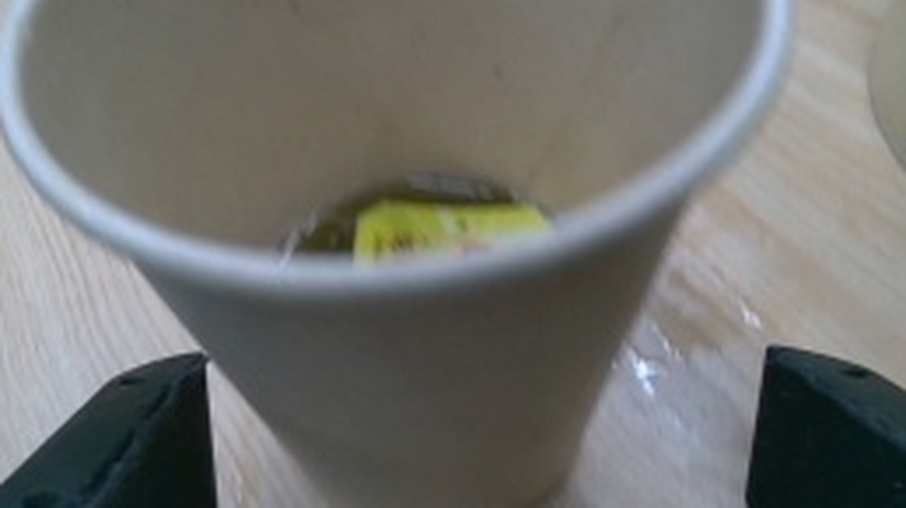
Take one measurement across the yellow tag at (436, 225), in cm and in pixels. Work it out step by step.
Actual size ≈ 2.9 cm
Opposite edges: (356, 235), (540, 214)
Size in pixels = √((540 - 356)² + (235 - 214)²) = 185 px
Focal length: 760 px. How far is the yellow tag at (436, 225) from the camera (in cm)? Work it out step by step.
Distance from the camera = focal length × actual size / size in pixels = 760 × 2.9 / 185 = 11.9 cm
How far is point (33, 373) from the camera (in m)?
0.151
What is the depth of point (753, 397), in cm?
13.4
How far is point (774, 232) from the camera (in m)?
0.155
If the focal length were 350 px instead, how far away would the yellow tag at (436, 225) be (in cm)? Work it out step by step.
Distance from the camera = focal length × actual size / size in pixels = 350 × 2.9 / 185 = 5.5 cm
